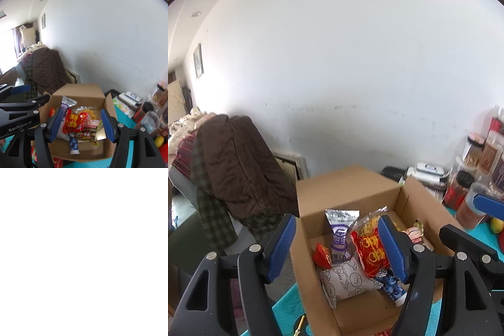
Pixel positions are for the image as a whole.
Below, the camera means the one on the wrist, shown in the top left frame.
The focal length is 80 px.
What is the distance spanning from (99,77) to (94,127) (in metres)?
0.455

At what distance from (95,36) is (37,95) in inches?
28.52

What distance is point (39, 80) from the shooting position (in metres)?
0.637

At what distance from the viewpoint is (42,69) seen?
2.124 ft

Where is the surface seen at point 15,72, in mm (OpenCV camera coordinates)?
(-880, -169, 740)

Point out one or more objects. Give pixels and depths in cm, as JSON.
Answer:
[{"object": "packet", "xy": [74, 122], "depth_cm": 25.0}, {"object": "worktop", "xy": [122, 116], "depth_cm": 33.2}]

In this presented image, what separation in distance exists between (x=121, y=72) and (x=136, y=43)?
202 mm

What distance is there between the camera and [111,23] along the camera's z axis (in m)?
0.349

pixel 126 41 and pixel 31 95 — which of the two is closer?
pixel 126 41

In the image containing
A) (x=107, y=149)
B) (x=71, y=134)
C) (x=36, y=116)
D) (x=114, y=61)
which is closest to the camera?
(x=36, y=116)

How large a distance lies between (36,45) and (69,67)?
1486 mm

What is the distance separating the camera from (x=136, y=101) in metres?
0.353

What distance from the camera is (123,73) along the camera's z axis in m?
0.437

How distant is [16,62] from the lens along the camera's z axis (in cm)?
129.1

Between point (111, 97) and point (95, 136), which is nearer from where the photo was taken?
point (95, 136)

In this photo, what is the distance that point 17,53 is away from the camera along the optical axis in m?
2.121

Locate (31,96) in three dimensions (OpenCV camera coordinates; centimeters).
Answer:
(-49.0, 11.2, 61.1)

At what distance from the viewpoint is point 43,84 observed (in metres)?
0.679
